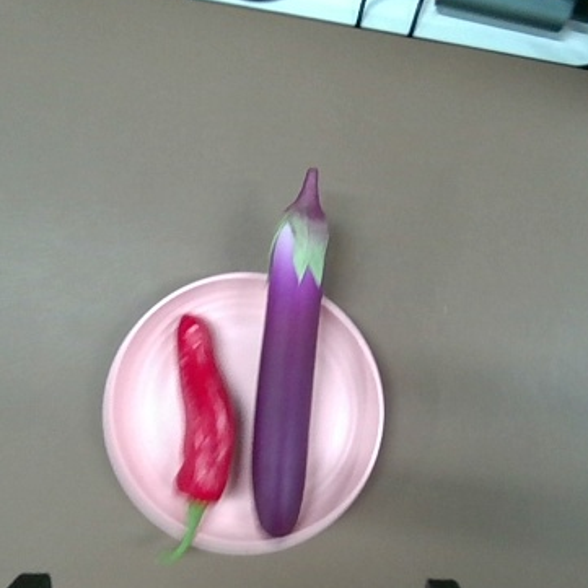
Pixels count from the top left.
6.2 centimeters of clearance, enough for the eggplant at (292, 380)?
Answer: Yes.
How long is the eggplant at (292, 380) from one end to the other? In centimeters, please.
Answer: Approximately 24.8 centimeters.
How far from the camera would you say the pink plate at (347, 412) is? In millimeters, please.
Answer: Approximately 463 millimeters.
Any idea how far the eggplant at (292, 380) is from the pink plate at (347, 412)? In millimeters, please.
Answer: Straight line: 66 millimeters.
